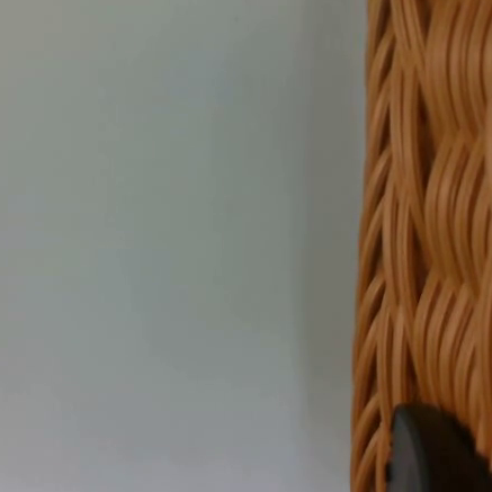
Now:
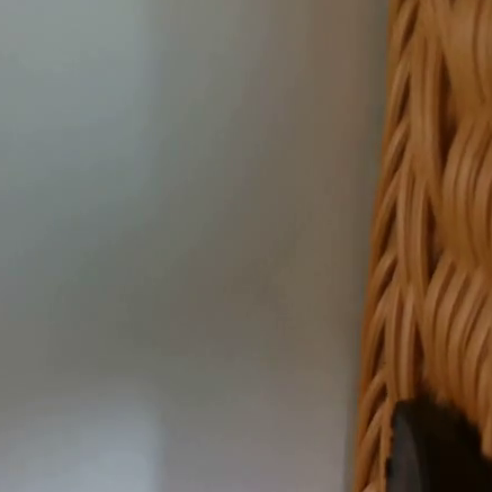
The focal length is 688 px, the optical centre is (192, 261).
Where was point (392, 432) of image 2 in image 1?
on the gripper
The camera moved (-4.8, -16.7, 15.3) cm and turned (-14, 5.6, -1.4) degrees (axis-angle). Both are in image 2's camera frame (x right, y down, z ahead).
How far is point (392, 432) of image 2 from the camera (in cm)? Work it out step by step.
Match in image 1: it moves with the camera, so can't triangulate
Estimated depth ≈ 12.8 cm
